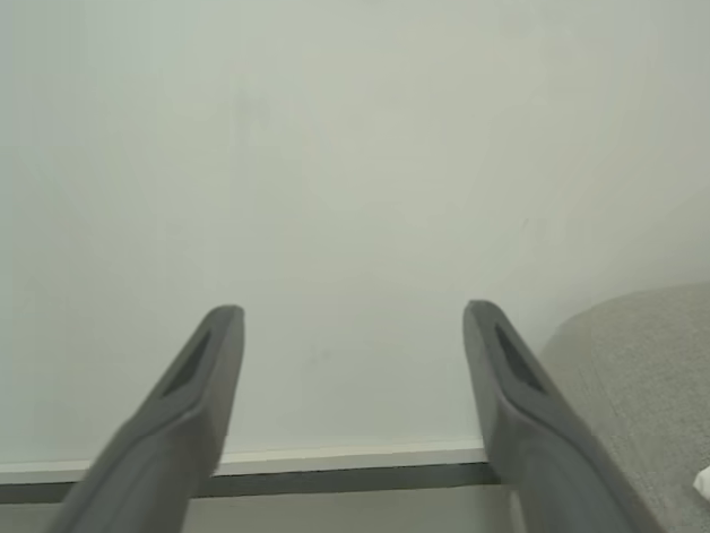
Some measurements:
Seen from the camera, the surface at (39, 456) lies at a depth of 65.8cm.
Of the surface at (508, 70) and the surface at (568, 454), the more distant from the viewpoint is the surface at (508, 70).
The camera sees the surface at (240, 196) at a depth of 50.3cm.
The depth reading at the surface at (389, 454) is 60.8cm.
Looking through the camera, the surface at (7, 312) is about 57.6cm away.
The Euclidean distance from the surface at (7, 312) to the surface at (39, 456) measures 20.0cm.
